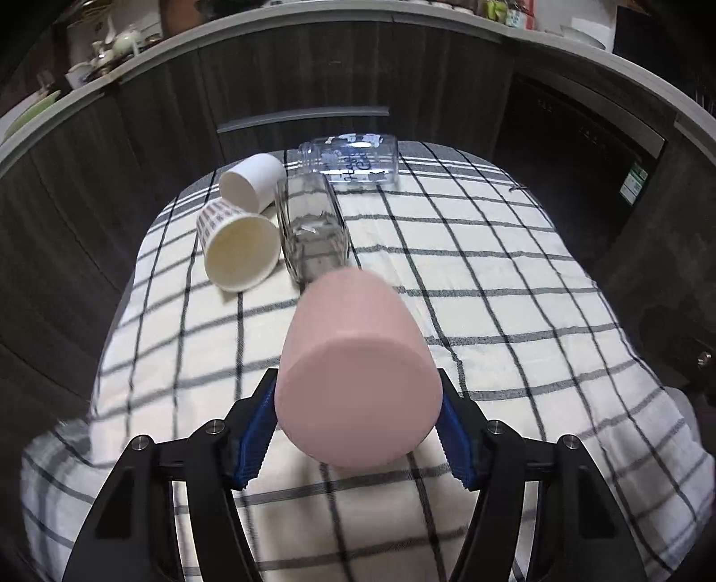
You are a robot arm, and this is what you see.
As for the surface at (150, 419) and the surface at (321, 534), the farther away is the surface at (150, 419).
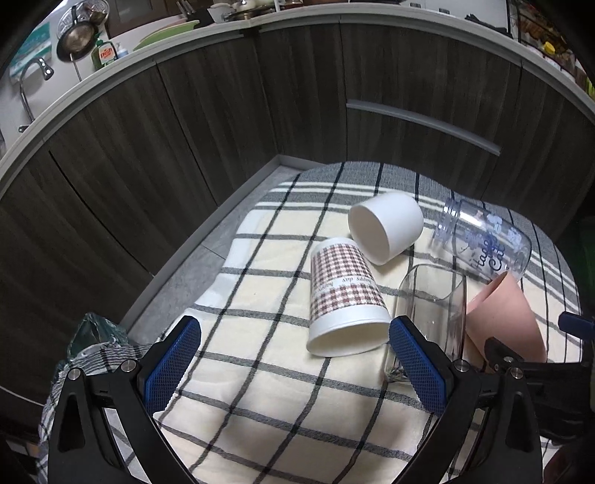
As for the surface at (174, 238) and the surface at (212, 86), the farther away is the surface at (174, 238).
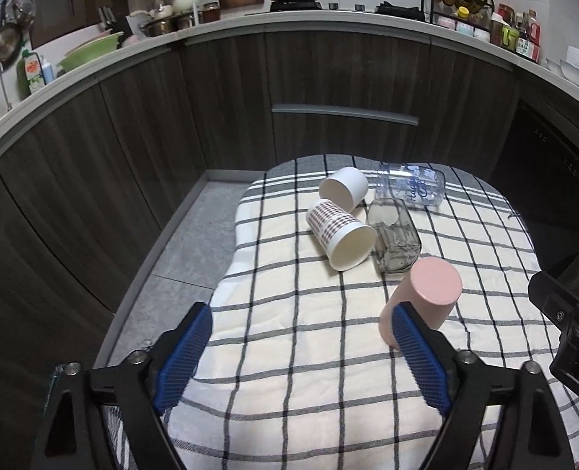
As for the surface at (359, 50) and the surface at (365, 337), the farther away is the surface at (359, 50).
